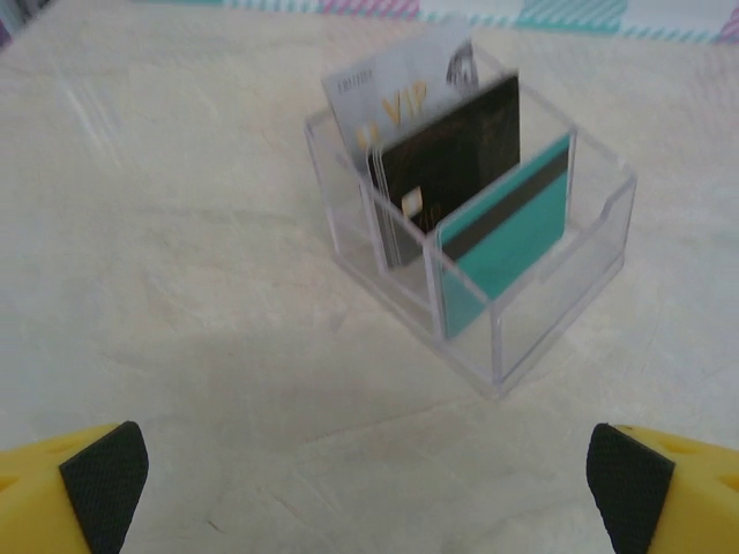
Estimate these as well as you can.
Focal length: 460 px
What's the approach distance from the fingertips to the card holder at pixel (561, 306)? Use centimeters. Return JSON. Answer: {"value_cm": 11.1}
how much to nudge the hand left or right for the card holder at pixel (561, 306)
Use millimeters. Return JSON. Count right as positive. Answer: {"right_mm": 90}
